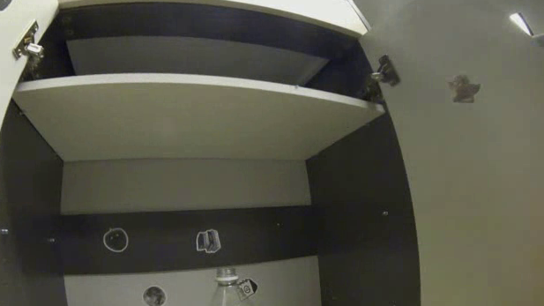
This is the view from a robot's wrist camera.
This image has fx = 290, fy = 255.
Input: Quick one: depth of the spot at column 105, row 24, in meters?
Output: ~0.335 meters
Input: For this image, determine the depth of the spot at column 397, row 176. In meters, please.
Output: ~0.375 meters
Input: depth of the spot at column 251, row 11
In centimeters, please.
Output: ~38.1 centimeters
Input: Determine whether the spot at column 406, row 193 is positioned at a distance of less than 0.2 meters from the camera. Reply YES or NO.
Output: NO
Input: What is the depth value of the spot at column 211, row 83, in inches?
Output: ~12.4 inches
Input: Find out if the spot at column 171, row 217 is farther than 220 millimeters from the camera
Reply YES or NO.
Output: YES
